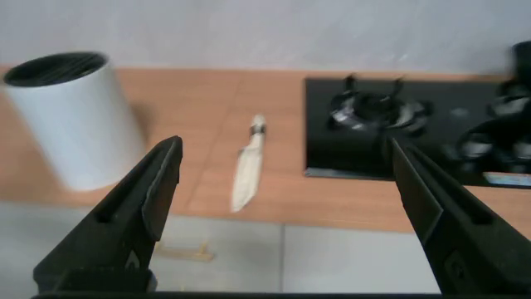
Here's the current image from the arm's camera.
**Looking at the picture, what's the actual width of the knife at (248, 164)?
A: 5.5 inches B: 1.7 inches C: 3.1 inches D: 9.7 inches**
B: 1.7 inches

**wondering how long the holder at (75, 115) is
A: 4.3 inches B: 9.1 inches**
B: 9.1 inches

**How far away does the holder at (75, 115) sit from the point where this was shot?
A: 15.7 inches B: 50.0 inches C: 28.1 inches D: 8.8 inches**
A: 15.7 inches

